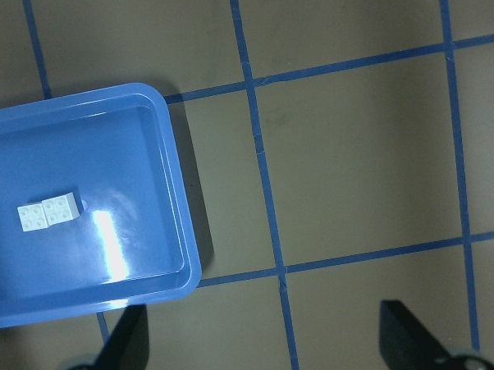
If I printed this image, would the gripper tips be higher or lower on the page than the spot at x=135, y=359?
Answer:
In the image, the gripper tips appear higher than the spot at x=135, y=359.
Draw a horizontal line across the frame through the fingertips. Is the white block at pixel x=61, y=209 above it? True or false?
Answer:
True.
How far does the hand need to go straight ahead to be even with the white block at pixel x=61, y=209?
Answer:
Depth-wise, along the approach, the white block at pixel x=61, y=209 lies in front of the fingers by 30.7 cm.
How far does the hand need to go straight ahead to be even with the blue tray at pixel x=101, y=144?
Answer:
Depth-wise, along the approach, the blue tray at pixel x=101, y=144 lies in front of the fingers by 32.1 cm.
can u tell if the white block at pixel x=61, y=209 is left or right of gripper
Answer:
Horizontally, the white block at pixel x=61, y=209 is offset from the gripper to the left.
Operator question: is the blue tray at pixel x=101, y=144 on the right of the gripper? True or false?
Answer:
False
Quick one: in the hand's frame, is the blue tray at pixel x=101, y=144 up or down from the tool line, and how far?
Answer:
For the arm to point straight at the blue tray at pixel x=101, y=144, its up/down shift in gripper coordinates is 5.8 cm up.
